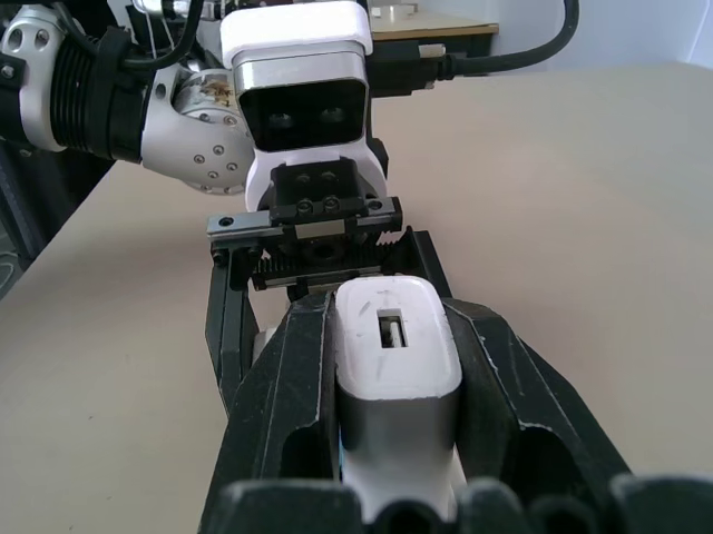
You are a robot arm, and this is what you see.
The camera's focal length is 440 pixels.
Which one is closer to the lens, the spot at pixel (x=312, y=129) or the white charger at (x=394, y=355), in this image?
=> white charger at (x=394, y=355)
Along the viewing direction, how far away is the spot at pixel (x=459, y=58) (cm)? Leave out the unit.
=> 15.7
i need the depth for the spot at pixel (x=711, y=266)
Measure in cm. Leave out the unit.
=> 25.7
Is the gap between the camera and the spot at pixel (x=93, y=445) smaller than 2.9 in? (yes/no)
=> No
